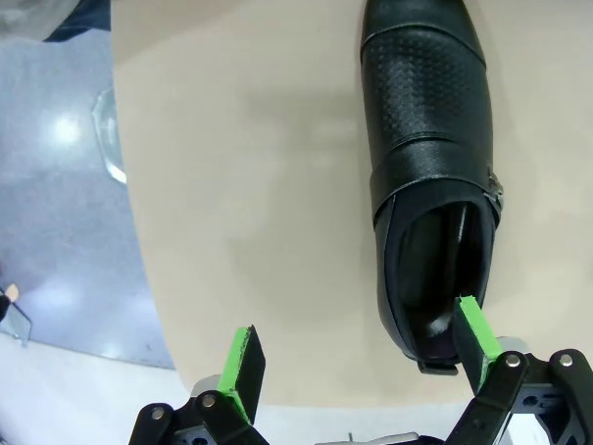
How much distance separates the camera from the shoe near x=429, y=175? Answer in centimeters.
16.4 cm.
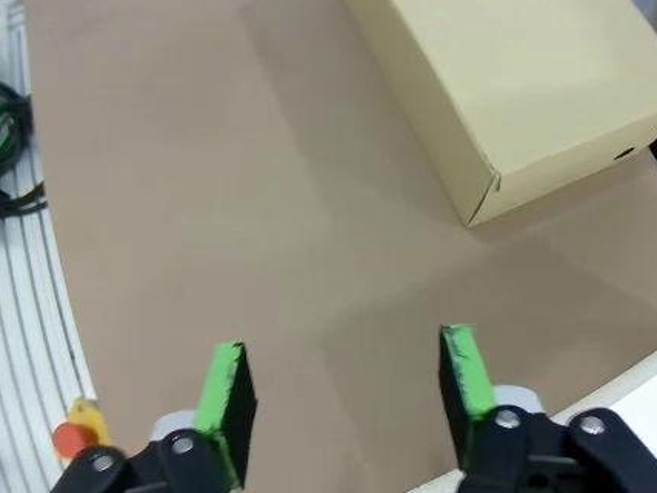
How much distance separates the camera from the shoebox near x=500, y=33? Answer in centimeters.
41.5 cm.
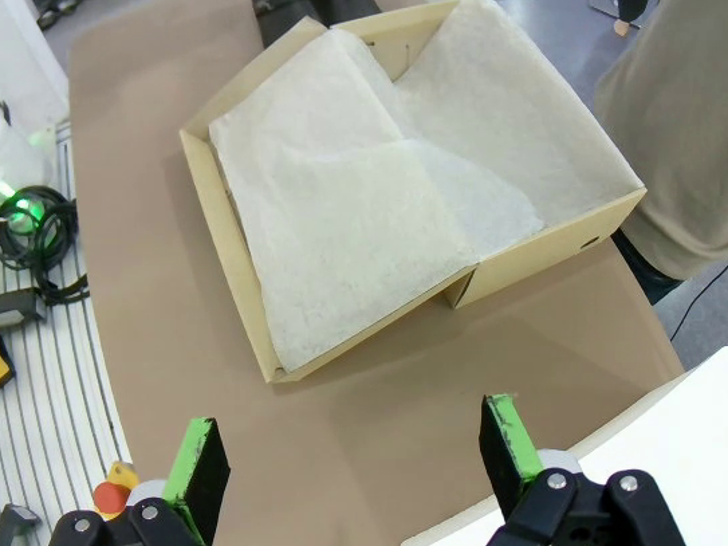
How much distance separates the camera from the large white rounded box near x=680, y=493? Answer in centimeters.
33.7 cm.
